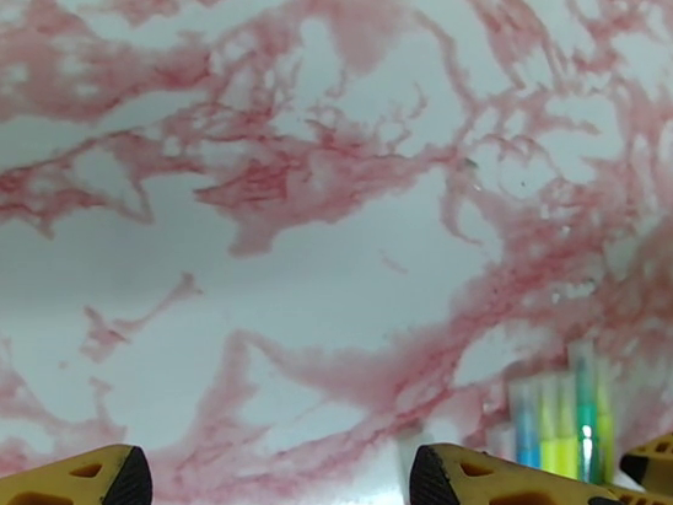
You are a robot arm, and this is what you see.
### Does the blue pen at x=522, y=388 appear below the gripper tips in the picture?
no

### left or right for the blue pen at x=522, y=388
right

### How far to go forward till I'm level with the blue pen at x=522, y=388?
10.6 centimeters

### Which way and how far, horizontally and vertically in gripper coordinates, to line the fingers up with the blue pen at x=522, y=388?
11.9 centimeters to the right, 9.9 centimeters down

